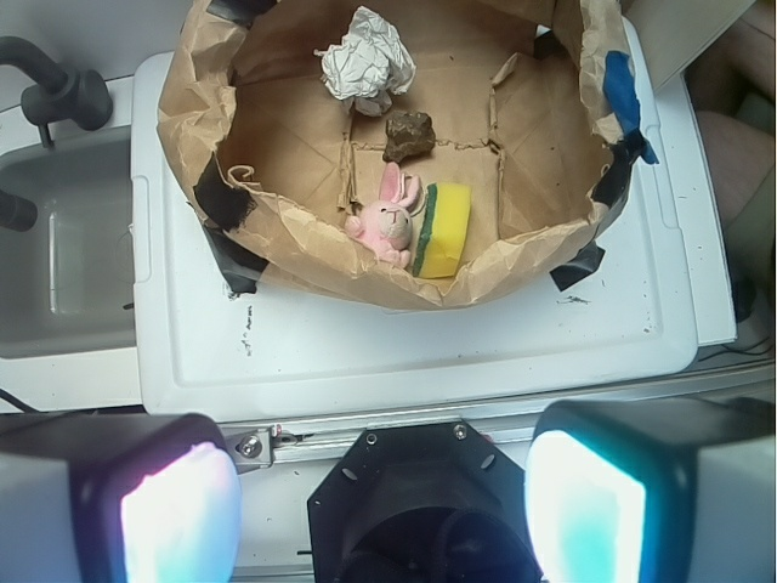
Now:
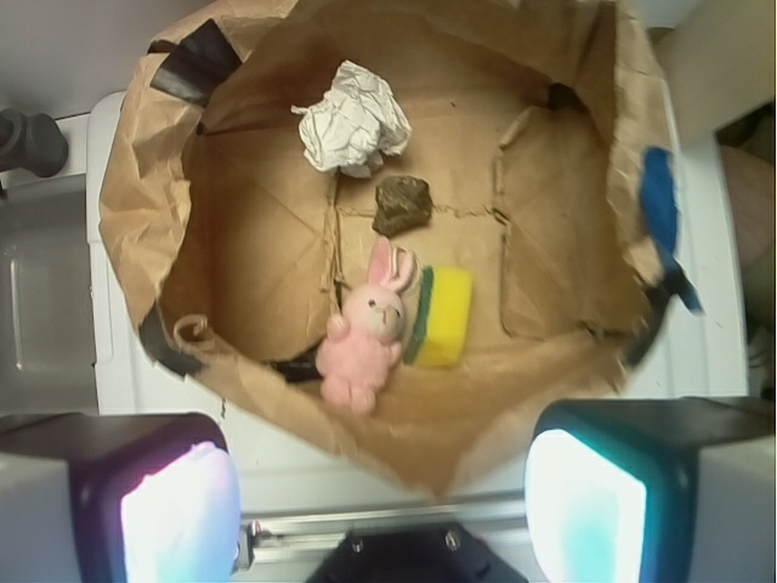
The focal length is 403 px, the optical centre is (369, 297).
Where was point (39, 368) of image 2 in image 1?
[73, 309]
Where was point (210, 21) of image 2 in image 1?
out of view
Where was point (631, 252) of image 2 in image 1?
[598, 123]
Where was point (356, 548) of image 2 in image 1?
[370, 441]
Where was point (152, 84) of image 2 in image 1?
[208, 10]
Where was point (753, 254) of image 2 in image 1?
[735, 205]
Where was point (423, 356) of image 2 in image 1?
[428, 260]
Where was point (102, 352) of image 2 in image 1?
[141, 272]
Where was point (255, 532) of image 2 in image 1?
[276, 433]
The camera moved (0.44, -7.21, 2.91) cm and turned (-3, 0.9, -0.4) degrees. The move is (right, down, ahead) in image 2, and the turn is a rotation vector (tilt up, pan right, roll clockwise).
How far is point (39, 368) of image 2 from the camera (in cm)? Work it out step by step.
Match in image 1: (73, 309)
Lens distortion: too large to triangulate
Depth ≈ 33.4 cm
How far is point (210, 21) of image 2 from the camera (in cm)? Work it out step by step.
Match in image 1: out of view, so can't triangulate
Depth ≈ 16.6 cm
